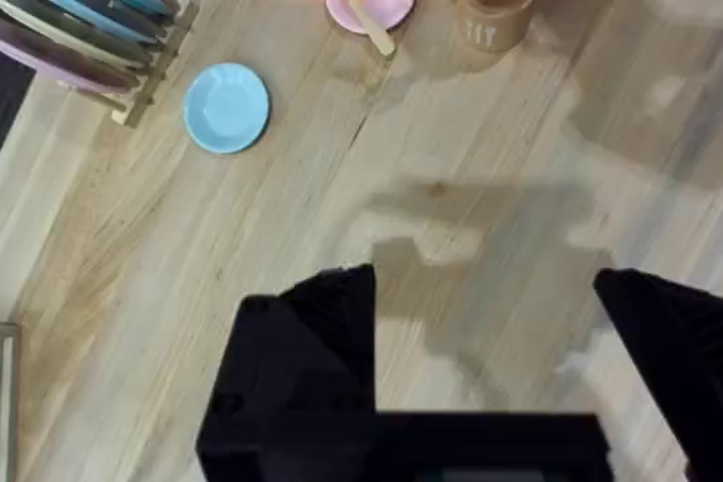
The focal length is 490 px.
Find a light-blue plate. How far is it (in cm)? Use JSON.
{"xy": [226, 101], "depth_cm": 43.1}
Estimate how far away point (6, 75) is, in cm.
145.1
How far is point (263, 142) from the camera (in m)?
0.429
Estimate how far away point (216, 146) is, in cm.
42.6
